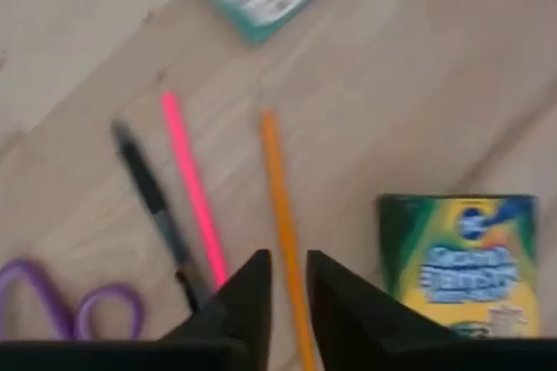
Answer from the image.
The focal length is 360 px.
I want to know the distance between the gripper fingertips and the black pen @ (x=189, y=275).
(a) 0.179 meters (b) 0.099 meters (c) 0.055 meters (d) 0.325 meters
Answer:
(b) 0.099 meters
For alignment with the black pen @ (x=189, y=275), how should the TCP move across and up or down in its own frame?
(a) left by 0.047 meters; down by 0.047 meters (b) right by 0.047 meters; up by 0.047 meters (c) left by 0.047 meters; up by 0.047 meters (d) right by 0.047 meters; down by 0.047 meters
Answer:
(a) left by 0.047 meters; down by 0.047 meters
